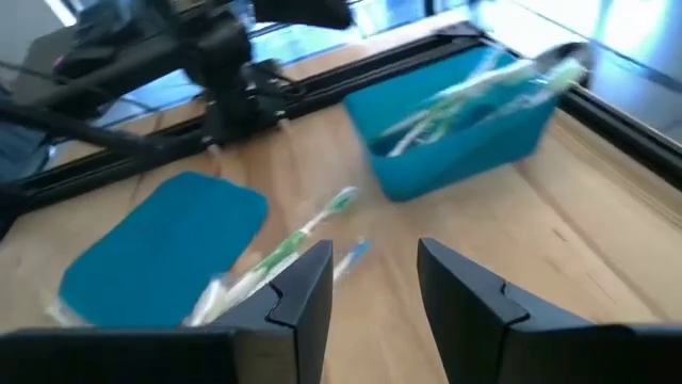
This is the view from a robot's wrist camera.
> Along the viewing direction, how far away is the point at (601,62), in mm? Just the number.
1819
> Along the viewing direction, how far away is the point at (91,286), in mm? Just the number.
364
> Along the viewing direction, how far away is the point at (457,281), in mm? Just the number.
75
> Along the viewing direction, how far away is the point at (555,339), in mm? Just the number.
46
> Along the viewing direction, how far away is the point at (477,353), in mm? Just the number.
68
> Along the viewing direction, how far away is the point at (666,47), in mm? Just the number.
1773
